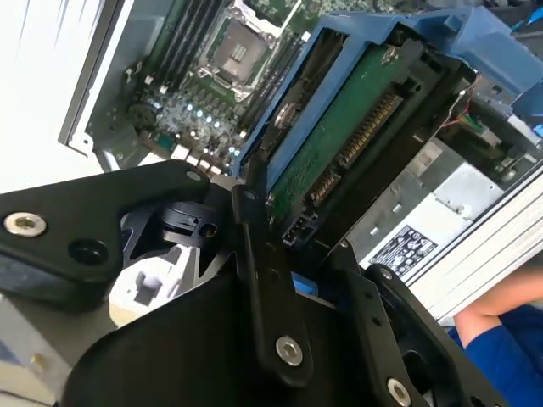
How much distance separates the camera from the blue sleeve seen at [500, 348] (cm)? Somewhere near 76.8 cm.
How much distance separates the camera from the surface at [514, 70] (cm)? Somewhere near 8.1 cm.
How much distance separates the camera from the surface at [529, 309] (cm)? Somewhere near 103.3 cm.
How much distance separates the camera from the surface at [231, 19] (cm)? Somewhere near 40.6 cm.
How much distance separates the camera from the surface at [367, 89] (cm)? Somewhere near 10.7 cm.
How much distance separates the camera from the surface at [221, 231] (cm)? Somewhere near 11.1 cm.
